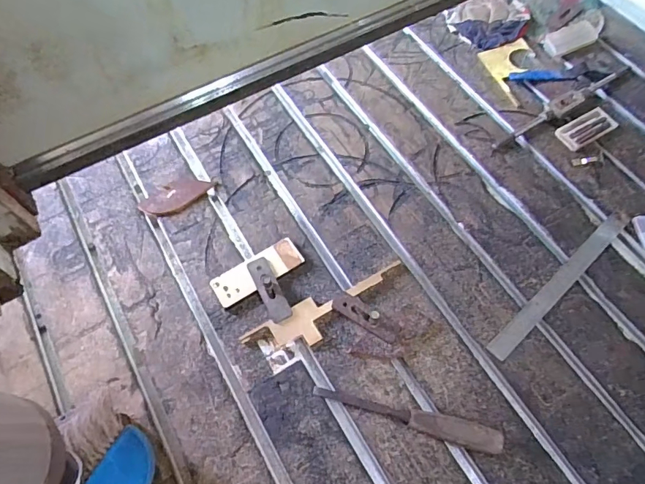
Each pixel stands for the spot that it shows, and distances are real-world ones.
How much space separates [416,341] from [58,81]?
496mm

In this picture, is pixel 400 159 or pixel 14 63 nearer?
pixel 14 63

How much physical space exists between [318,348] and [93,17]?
1.492 ft

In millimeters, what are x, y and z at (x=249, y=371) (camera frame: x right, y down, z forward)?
(-98, 174, 603)

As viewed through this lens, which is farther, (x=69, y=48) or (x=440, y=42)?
(x=440, y=42)

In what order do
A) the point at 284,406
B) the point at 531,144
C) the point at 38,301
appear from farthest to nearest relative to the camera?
1. the point at 531,144
2. the point at 38,301
3. the point at 284,406

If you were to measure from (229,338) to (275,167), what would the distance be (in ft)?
0.958

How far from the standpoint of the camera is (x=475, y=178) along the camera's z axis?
0.734 m

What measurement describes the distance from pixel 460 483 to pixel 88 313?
0.539 metres

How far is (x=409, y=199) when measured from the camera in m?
0.715

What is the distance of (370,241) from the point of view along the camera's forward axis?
2.249ft

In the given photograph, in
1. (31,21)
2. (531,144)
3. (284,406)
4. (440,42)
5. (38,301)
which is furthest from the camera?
(440,42)

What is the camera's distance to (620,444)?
555 millimetres

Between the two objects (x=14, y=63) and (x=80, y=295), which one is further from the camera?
(x=80, y=295)

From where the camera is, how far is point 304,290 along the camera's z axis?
25.59 inches

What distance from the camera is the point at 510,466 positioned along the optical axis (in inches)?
21.32

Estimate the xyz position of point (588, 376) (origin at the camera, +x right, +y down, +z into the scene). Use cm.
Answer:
(35.0, 17.7, 59.3)

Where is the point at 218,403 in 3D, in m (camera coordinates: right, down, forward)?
(-0.134, 0.208, 0.579)

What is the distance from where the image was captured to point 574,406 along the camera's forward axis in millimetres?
570

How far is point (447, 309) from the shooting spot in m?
0.640

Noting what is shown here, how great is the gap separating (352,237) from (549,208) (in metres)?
0.316

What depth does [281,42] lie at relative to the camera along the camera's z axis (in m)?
0.387

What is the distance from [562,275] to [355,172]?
1.139ft
